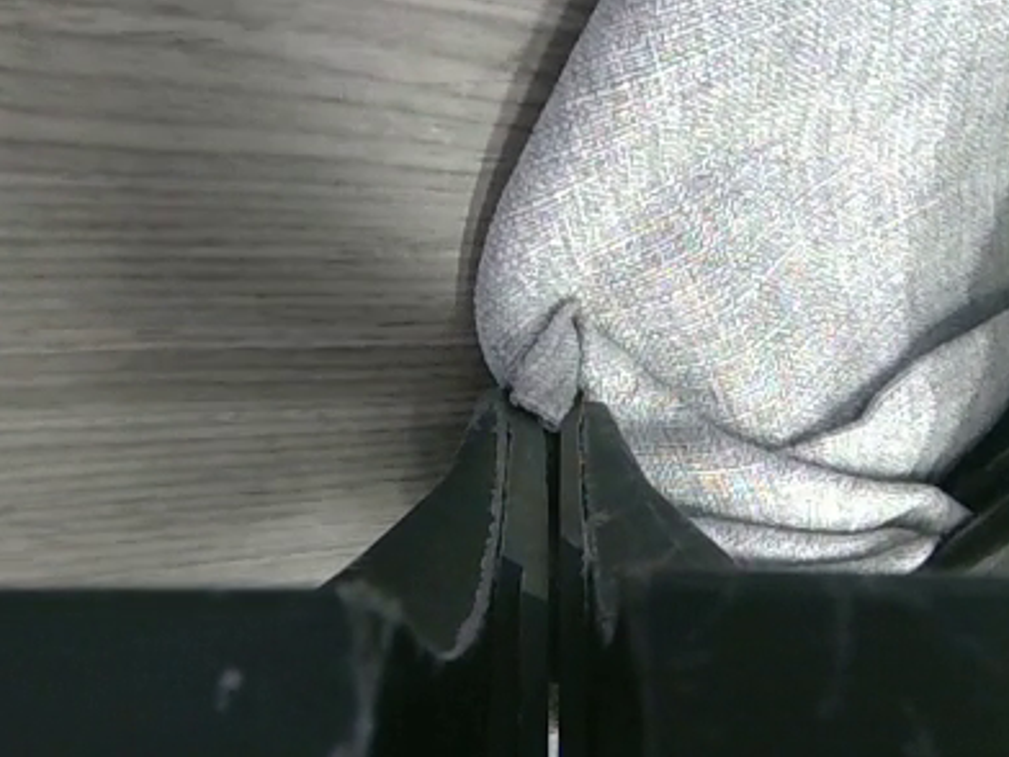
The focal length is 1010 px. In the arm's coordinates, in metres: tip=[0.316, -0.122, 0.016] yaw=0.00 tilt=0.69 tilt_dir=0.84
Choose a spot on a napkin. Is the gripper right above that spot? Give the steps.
Napkin: pixel (853, 135)
Where the gripper would land: (537, 407)
Gap right in the picture ≈ 0.054 m
Gap up in the picture ≈ 0.036 m
Picture right, in the arm's axes = (cos(yaw), sin(yaw)) = (cos(0.00), sin(0.00)) = (1.000, 0.000)
Picture up, in the arm's axes = (-sin(yaw), cos(yaw)) = (0.000, 1.000)
Move = gap right × picture right + gap up × picture up = 0.054 × (1.000, 0.000) + 0.036 × (0.000, 1.000) = (0.054, 0.036) m
Goal = tip + move = (0.316, -0.122) + (0.054, 0.036) = (0.370, -0.086) m
Distance to move = √(0.054² + 0.036²) = 0.065 m
Lined up (within 0.02 m)? 0.065 ≥ 0.02, so no
